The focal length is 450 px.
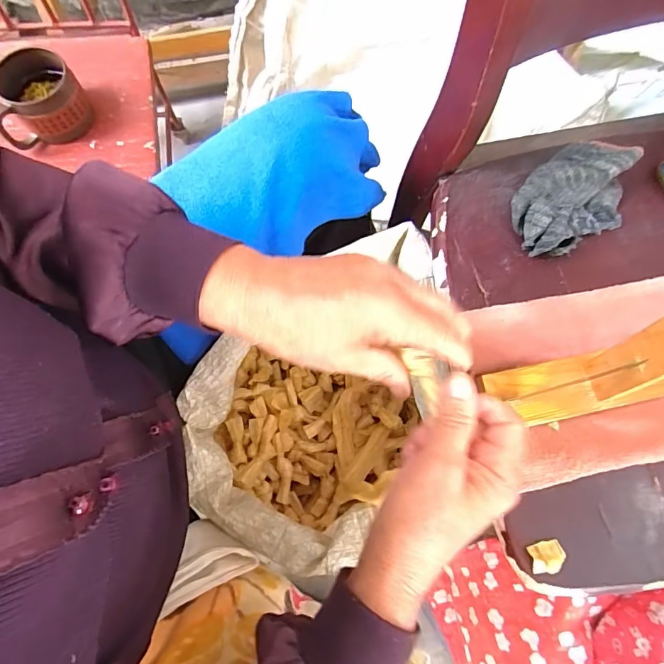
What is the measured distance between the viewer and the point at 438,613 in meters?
0.713

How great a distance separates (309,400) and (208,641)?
263mm

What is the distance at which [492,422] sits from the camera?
278mm

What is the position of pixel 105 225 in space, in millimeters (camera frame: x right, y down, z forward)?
(-124, -58, 248)

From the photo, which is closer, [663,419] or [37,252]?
[37,252]

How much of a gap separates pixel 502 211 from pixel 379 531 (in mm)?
328

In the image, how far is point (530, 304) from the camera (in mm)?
400

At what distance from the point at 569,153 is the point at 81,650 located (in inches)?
20.19

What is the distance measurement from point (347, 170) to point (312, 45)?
43.4 centimetres

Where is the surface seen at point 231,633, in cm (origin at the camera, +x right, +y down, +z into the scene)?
(-7.5, 22.4, 33.7)

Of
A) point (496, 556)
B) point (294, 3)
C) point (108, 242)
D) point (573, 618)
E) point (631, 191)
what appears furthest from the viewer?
point (294, 3)

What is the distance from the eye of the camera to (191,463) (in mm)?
410

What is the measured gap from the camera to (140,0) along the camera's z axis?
1.014 metres

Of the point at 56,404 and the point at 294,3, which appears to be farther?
the point at 294,3

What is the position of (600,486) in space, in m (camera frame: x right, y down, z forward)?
(0.210, 0.121, 0.355)

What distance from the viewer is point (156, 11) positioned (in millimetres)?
1049

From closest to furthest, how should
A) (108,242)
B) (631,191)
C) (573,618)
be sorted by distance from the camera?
(108,242)
(631,191)
(573,618)

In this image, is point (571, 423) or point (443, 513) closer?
point (443, 513)

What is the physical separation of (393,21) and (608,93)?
1.250ft

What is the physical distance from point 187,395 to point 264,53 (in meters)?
0.703

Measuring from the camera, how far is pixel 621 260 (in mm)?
422

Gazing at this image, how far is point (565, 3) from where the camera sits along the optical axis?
323 mm

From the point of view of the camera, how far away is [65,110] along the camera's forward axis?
0.616m
